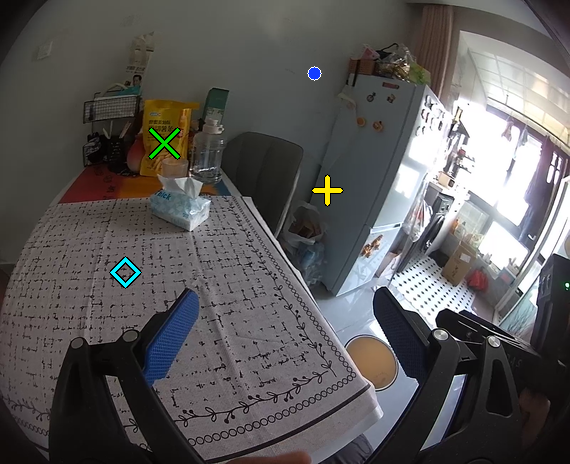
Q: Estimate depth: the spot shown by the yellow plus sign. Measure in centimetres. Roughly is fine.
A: 141 cm
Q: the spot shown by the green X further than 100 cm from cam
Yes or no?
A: No
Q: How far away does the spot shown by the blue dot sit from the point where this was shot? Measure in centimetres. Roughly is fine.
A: 104 cm
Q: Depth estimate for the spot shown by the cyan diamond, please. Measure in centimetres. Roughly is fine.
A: 33 cm
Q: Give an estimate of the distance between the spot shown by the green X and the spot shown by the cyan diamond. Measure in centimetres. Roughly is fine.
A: 52 cm
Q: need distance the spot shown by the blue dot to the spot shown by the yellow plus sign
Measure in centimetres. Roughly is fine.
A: 75 cm
